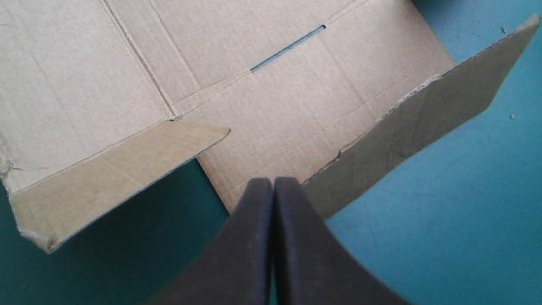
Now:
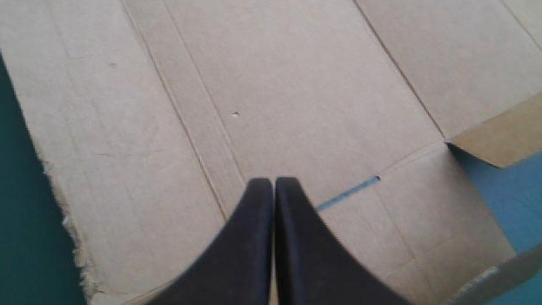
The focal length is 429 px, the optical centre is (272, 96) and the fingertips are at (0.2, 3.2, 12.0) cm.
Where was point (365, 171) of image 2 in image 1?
[310, 20]
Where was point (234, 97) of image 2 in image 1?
out of view
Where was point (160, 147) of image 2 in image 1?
[72, 14]
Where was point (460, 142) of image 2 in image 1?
out of view
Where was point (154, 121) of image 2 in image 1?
out of view
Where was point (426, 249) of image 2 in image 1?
[377, 93]
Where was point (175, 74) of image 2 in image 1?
out of view
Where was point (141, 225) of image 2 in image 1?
[57, 97]
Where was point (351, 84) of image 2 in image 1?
out of view
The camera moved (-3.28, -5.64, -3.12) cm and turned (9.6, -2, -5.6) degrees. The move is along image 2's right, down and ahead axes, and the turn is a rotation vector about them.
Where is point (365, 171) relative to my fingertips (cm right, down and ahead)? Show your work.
Match in image 1: (310, 20)
Lens distortion: small
With the camera's turn undone = (310, 20) rotated by (-9.6, 2, 5.6) degrees = (328, 97)
Shift in y = 97 - 171 = -74 px
Pixels from centre = 97 - 96 = 1 px
Depth = (focal length · move down - pixels from centre · move ahead) / shift = (429 · (-5.64) - 1 · (-3.12)) / (-74) = (-2419.56 - (-3.12)) / (-74) = -2416.44 / (-74) = 32.7 cm
Right of the camera = (x - centre x) · depth / focal length = (365 - 272) · 32.7 / 429 = 7.1 cm
Down from the camera = (y - centre y) · depth / focal length = (171 - 96) · 32.7 / 429 = 5.7 cm
From the fingertips = (right, down, depth) - fingertips = (7.1, 5.7, 32.7) - (0.2, 3.2, 12.0) = (6.9, 2.5, 20.7) cm
Between the fingers? no
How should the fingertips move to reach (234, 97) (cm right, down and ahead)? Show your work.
Match in image 1: out of view, so can't triangulate
Estimated depth ≈ 34.8 cm
Right of the camera = (x - centre x) · depth / focal length = (234 - 272) · 34.8 / 429 = -3.1 cm
Down from the camera = (y - centre y) · depth / focal length = (97 - 96) · 34.8 / 429 = 0.1 cm
From the fingertips = (right, down, depth) - fingertips = (-3.1, 0.1, 34.8) - (0.2, 3.2, 12.0) = (-3.3, -3.1, 22.8) cm
Between the fingers? no
